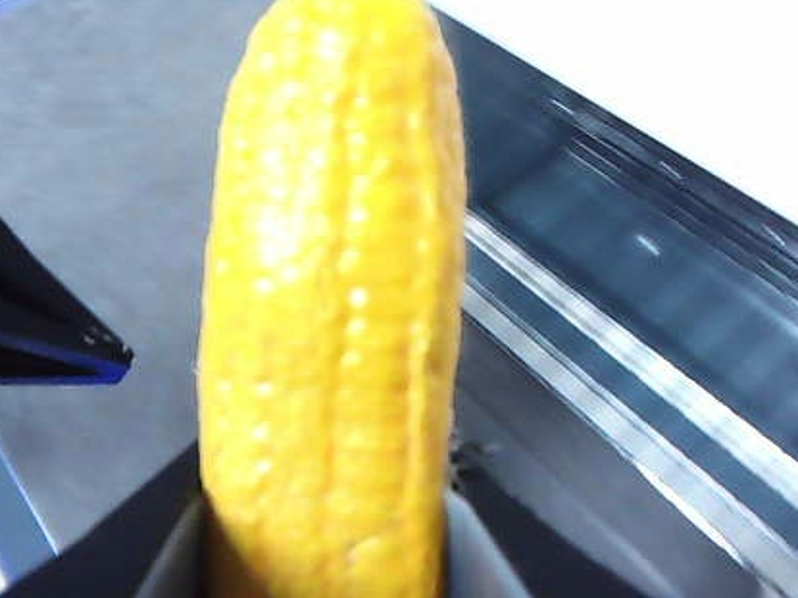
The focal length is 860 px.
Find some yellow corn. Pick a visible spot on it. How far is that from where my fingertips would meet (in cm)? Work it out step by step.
Where the fingertips would meet: pixel (324, 462), depth ≈ 13.4 cm
Yellow corn: pixel (337, 281), depth ≈ 9.8 cm
Forward = object depth − fingertip depth = 9.8 − 13.4 = -3.6 cm
Right of the fingertips ≈ 0.2 cm
Down from the fingertips ≈ -2.7 cm
Distance = √(forward² + right² + down²) = √((-3.6)² + 0.2² + (-2.7)²) = 4.5 cm
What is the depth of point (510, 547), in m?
0.096
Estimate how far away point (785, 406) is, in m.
0.383
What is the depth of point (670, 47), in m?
0.304
